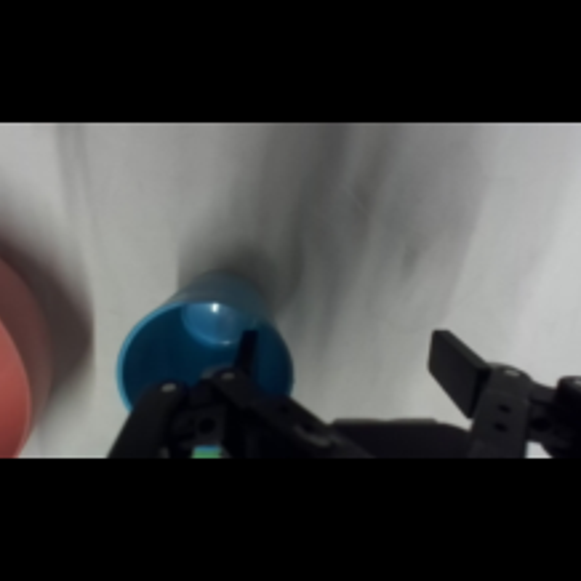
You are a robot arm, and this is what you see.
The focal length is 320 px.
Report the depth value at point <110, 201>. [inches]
7.6 in.
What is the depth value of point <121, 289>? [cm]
20.9 cm.
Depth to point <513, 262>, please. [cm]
22.9 cm.
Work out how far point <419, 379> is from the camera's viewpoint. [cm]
25.2 cm.
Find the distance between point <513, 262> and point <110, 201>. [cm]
26.9 cm.
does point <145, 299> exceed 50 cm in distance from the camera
No.
